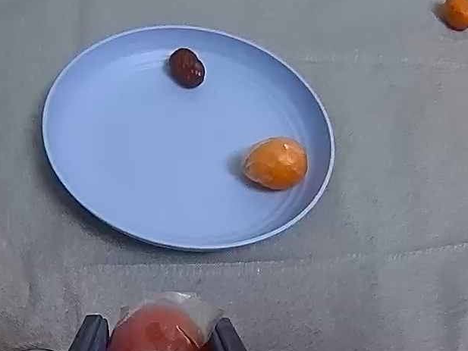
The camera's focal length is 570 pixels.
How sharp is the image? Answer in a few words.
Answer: Somewhat soft, with little fine detail.
Which of the wrapped orange fruit near (274, 163) and the dark red date near (187, 67) is the camera farther from?
Answer: dark red date
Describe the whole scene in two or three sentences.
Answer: A light blue plate sits on a grey cloth, holding a small dark red, date-like item and an orange item that looks wrapped in clear plastic. At the bottom edge, a dark gripper holds a reddish item in clear plastic. Another orange item is partly visible in the top right corner.
the wrapped orange fruit near (274, 163) how wide
[inches]
Answer: 1.7
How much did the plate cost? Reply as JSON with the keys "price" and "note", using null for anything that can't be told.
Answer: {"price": null, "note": "The plate's price can't be told from the photo."}
